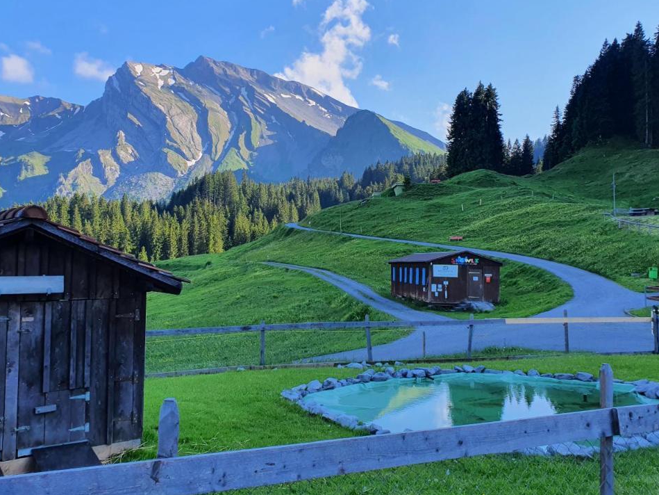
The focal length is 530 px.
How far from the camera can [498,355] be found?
62.2 feet

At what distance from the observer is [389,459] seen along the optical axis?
11.2 feet

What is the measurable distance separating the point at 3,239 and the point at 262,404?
6.06 m

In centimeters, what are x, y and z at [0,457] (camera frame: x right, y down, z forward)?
(-432, 276, 697)

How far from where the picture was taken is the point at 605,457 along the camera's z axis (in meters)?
4.14

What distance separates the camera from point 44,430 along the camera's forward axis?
7357 millimetres

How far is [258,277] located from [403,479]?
4909 centimetres

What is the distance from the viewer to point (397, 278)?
41311mm

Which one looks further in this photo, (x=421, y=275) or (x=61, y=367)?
(x=421, y=275)

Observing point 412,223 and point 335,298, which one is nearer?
point 335,298

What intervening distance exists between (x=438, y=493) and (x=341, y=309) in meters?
29.2

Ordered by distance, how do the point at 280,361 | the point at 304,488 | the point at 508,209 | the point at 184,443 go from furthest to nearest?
the point at 508,209, the point at 280,361, the point at 184,443, the point at 304,488

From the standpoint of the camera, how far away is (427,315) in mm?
32933

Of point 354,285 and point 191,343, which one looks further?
point 354,285

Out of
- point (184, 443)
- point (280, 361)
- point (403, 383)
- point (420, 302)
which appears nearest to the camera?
point (184, 443)

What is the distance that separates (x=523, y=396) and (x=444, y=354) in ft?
20.3

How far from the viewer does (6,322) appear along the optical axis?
23.4 ft

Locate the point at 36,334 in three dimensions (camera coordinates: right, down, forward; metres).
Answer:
(-4.07, 1.20, 7.33)

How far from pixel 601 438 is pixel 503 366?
12970 mm

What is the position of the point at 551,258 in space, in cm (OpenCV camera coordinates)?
(1975, 101, 4737)

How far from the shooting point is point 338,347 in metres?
23.0

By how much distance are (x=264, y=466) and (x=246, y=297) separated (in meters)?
41.4

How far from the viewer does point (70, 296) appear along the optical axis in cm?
767
